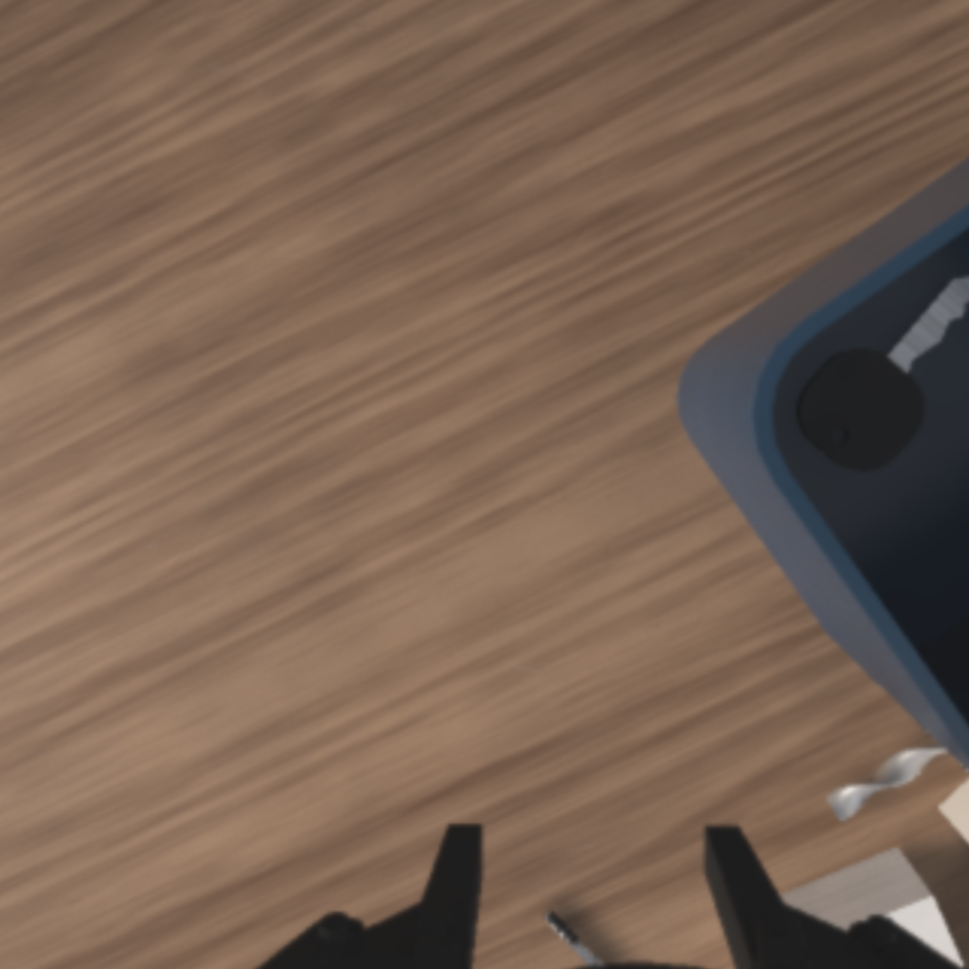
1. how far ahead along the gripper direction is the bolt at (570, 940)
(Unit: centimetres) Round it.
About 5 cm.
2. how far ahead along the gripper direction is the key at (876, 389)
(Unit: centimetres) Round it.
About 5 cm.
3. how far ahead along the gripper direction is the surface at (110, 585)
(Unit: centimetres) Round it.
About 6 cm.
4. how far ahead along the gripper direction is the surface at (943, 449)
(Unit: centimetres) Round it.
About 5 cm.
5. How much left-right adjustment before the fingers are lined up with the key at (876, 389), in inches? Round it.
It's 3 in to the right.
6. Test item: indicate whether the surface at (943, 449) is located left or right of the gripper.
Going by the photo, right.
